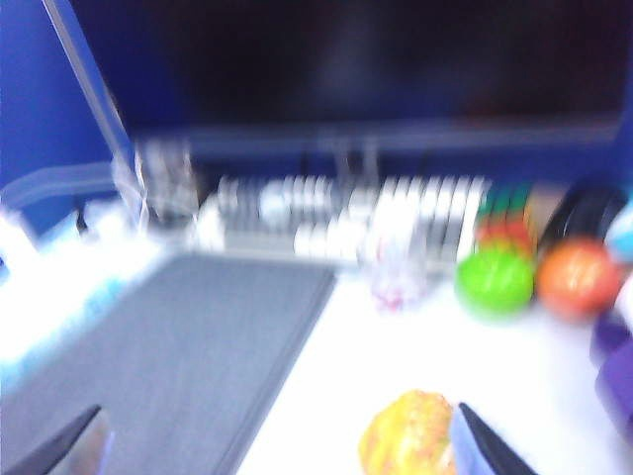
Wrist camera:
Which is closer to the camera if you compare the point at column 549, row 423 and the point at column 440, row 257?
A. the point at column 549, row 423
B. the point at column 440, row 257
Answer:
A
Does the gray bag located at column 168, row 355 lie beyond 90 cm of the camera?
A. No
B. Yes
Answer:
A
The point at column 93, row 265 vs the point at column 298, row 427: is the first one farther from the camera?
A. Yes
B. No
Answer:
A
